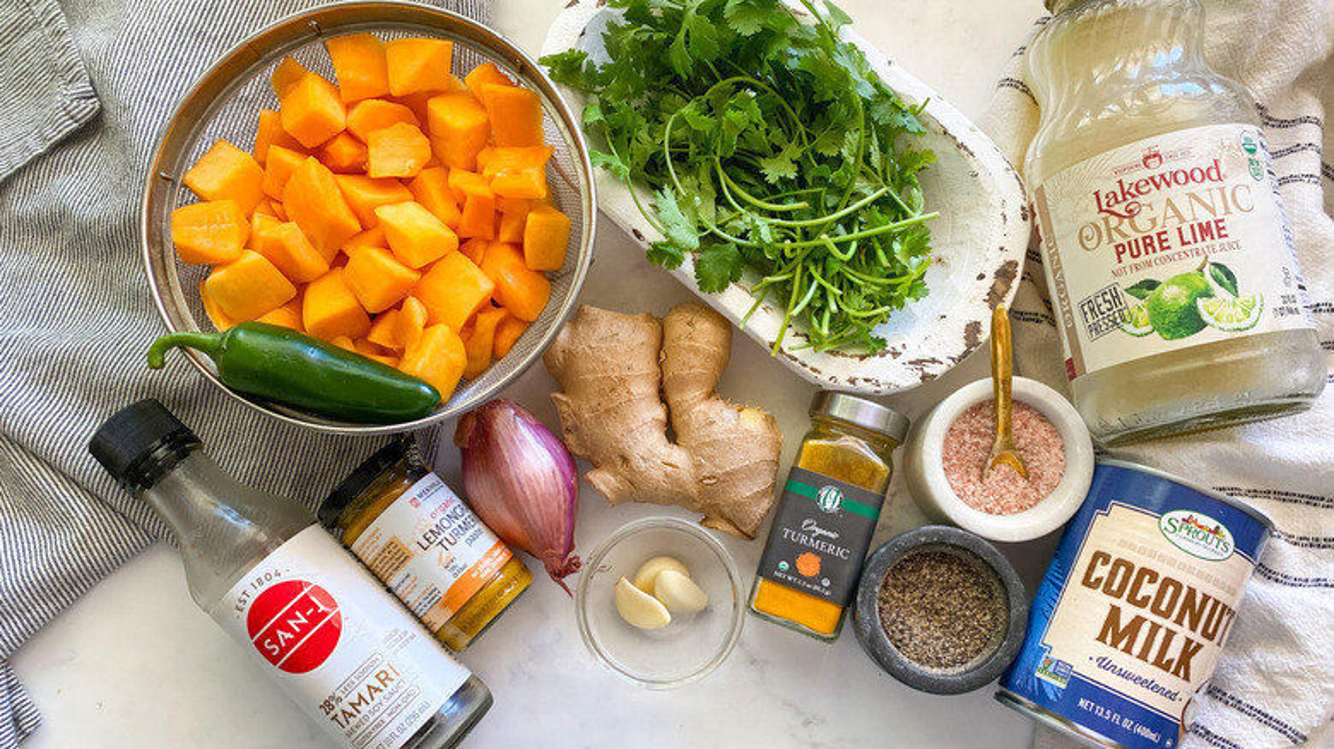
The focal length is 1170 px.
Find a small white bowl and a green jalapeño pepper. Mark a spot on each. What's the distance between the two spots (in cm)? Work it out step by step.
Small white bowl: pixel (979, 520), depth ≈ 50.6 cm
Green jalapeño pepper: pixel (306, 375), depth ≈ 46.1 cm
Difference in the image plane ≈ 28.3 cm
Depth difference = 50.6 − 46.1 = 4.5 cm
Distance = √(difference in the image plane² + depth difference²) = √(28.3² + 4.5²) = 28.7 cm
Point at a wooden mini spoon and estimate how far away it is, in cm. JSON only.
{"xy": [1003, 397], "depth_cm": 50.7}
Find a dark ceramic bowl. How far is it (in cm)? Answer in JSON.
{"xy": [987, 654], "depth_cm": 50.1}
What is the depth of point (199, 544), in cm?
50.2
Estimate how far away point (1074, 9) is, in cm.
50.8
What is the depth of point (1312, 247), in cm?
53.4
